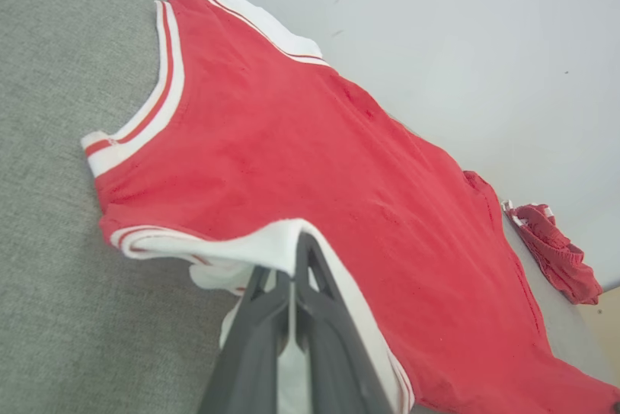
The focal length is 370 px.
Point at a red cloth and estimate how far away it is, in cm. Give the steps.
Location: (558, 256)
Endpoints: (528, 204), (588, 304)
Apparent size = sqrt((588 - 528)**2 + (304 - 204)**2) = 117 px
Physical size ~ 16.3 cm
Distance from the camera = focal length * physical size / apparent size = 370 * 16.3 / 117 = 51.5 cm
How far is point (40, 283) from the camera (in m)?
0.137
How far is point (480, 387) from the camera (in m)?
0.269
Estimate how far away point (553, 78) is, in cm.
65.7
